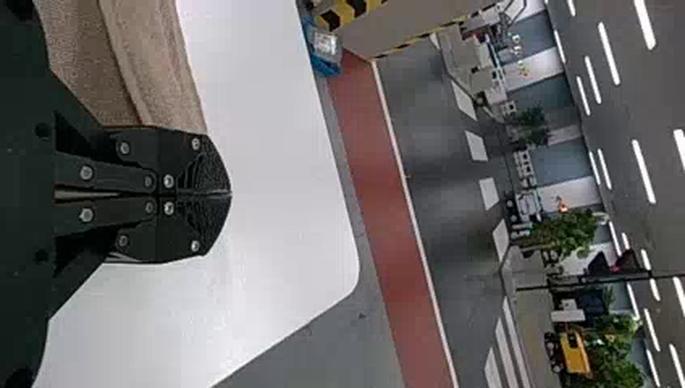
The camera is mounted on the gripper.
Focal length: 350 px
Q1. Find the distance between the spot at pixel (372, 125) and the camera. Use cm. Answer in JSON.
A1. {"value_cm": 269}

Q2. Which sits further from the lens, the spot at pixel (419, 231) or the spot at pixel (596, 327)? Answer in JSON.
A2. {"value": "spot at pixel (596, 327)"}

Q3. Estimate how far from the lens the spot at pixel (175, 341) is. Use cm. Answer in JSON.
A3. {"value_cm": 22}

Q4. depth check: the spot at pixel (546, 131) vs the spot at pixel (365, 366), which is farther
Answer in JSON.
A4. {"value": "spot at pixel (546, 131)"}

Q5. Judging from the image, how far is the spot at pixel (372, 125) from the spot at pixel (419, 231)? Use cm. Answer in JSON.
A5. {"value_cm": 101}

